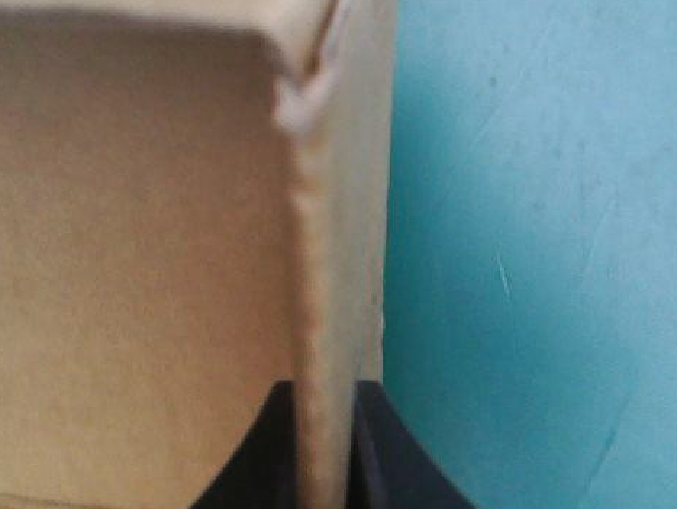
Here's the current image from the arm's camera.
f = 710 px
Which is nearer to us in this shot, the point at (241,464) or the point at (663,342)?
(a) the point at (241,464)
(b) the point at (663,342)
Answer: (a) the point at (241,464)
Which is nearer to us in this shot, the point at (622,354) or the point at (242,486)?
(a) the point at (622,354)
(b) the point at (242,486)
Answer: (b) the point at (242,486)
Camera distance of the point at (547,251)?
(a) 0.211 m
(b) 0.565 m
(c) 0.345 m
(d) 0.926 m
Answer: (a) 0.211 m
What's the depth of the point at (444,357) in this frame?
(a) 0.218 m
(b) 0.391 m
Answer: (a) 0.218 m
